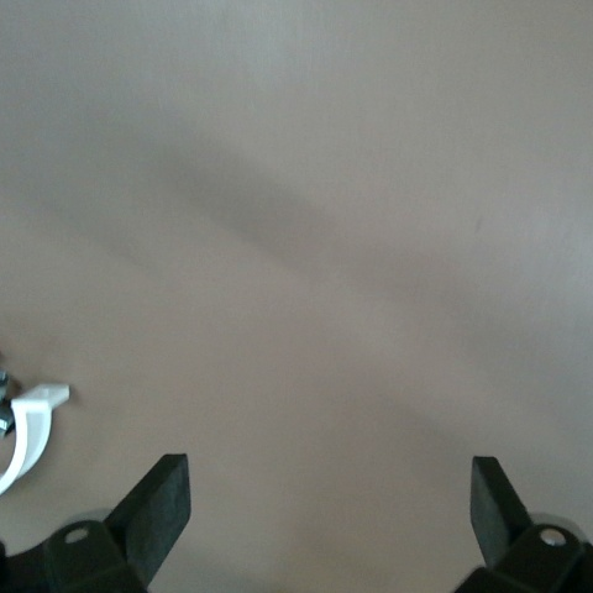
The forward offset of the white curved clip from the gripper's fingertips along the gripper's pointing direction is 0.153 metres.
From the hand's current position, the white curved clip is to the left.
